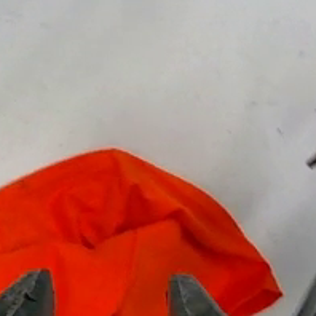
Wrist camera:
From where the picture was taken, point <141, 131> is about 499 mm away.
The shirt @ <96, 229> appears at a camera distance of 446 mm.
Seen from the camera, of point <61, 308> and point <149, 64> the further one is point <149, 64>.
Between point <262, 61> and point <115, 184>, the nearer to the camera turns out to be point <115, 184>.
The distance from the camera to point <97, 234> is 445 mm.
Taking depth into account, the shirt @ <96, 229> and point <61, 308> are 77 mm apart.
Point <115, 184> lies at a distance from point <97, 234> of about 38 mm.
